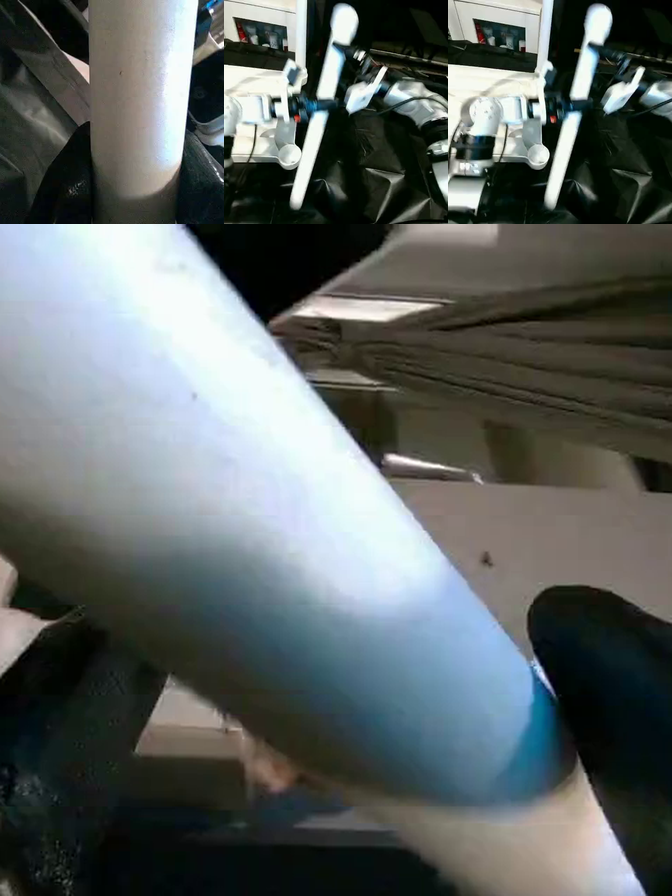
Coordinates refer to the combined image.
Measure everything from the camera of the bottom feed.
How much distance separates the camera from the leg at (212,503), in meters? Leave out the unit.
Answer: 0.055
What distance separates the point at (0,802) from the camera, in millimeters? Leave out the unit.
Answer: 55
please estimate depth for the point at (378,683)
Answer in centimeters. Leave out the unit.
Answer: 6.6
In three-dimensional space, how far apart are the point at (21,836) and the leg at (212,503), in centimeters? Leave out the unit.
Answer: 4.0
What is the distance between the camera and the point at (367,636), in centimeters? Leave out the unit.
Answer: 6.4
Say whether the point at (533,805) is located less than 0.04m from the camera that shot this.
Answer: no
